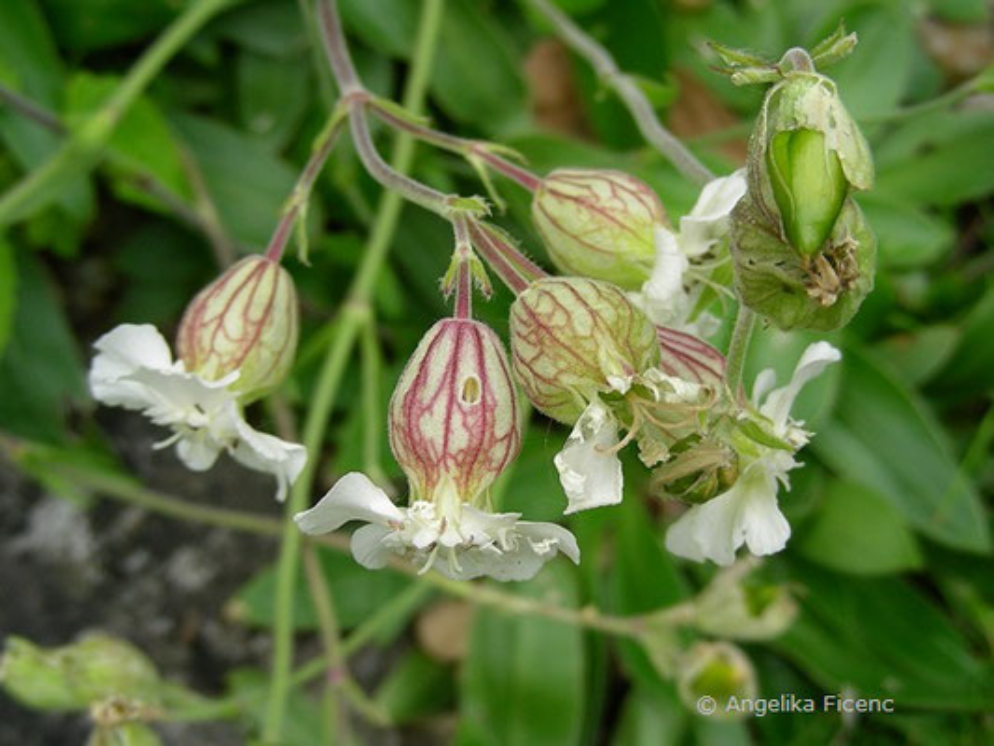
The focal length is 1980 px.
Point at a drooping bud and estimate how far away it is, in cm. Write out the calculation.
Pixel: (455, 411)
Edges: (431, 500), (465, 319)
Apparent size = √((465 - 431)² + (500 - 319)²) = 184 px
Physical size ≈ 1.2 cm
Depth = focal length · physical size / apparent size = 1980 · 1.2 / 184 = 12.9 cm
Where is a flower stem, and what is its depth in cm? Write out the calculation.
Pixel: (304, 185)
Edges: (269, 258), (342, 109)
Apparent size = √((342 - 269)² + (258 - 109)²) = 166 px
Physical size ≈ 1.3 cm
Depth = focal length · physical size / apparent size = 1980 · 1.3 / 166 = 15.5 cm
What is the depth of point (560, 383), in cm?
13.1
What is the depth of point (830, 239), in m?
0.116
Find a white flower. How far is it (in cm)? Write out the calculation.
Pixel: (439, 532)
Edges: (297, 513), (577, 558)
Apparent size = √((577 - 297)² + (558 - 513)²) = 284 px
Physical size ≈ 1.9 cm
Depth = focal length · physical size / apparent size = 1980 · 1.9 / 284 = 13.2 cm
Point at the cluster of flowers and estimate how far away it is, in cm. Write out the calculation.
Pixel: (562, 359)
Edges: (193, 465), (869, 269)
Apparent size = √((869 - 193)² + (465 - 269)²) = 704 px
Physical size ≈ 4.7 cm
Depth = focal length · physical size / apparent size = 1980 · 4.7 / 704 = 13.2 cm
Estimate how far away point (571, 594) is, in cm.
21.1
